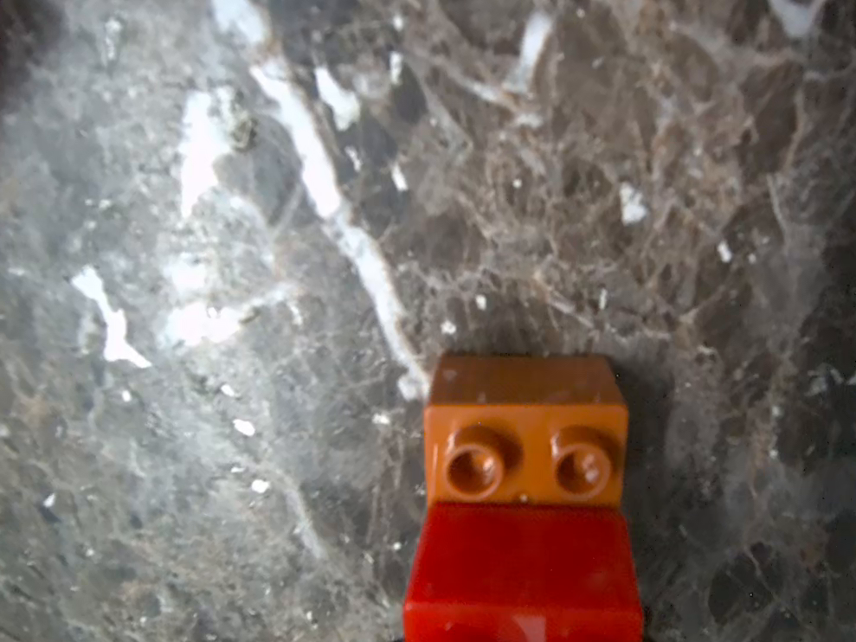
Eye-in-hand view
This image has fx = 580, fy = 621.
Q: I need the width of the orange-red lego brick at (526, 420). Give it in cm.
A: Approx. 3.1 cm
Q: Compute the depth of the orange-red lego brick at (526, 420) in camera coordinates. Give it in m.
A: Approx. 0.090 m
